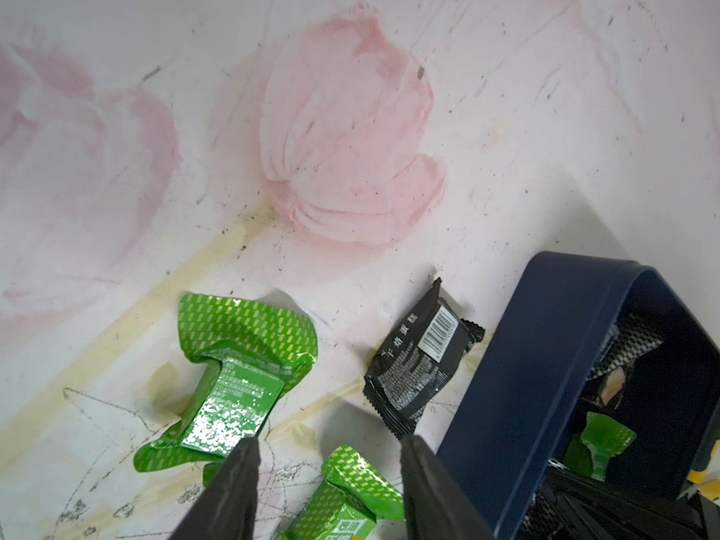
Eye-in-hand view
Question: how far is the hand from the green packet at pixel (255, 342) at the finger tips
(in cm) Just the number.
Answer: 7

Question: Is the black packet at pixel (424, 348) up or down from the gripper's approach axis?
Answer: down

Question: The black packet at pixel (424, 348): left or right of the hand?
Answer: right

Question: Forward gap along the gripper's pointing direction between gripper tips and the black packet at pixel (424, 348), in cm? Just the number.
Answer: 8

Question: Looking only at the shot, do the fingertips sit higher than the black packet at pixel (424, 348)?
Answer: no

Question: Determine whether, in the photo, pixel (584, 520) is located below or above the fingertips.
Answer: below

